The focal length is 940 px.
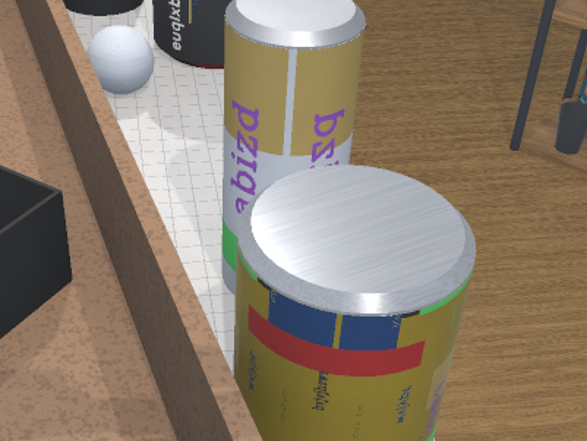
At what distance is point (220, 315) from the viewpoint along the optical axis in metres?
0.416

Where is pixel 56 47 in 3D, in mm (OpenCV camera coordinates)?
(-122, -89, 488)

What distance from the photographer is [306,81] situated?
34.9 cm

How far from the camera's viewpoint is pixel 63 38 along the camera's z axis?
1.503ft

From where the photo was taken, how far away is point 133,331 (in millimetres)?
400

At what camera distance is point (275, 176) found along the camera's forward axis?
0.374 metres

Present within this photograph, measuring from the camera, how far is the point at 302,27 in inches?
13.58

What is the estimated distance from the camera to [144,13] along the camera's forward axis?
66.2 cm

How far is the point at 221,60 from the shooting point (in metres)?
0.593

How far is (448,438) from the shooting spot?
1417 mm
